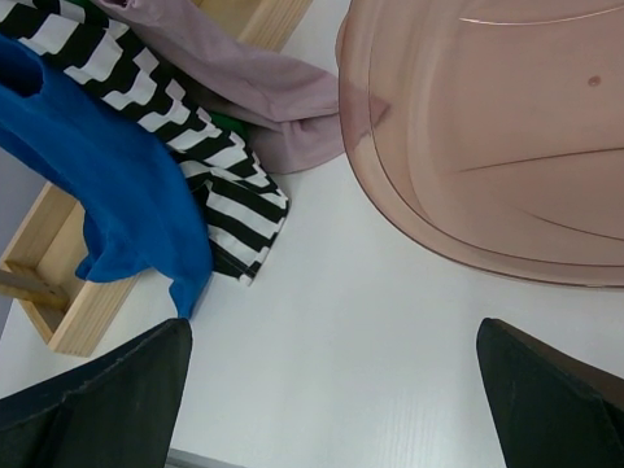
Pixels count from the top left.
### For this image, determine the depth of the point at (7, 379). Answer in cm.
76.1 centimeters, roughly.

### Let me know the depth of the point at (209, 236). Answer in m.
0.614 meters.

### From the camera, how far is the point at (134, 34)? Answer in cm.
That's 46.8 centimeters.

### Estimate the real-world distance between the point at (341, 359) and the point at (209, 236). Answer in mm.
Estimated: 238 millimeters.

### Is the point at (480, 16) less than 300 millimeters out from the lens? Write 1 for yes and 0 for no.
0

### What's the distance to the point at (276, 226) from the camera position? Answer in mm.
It's 565 millimeters away.

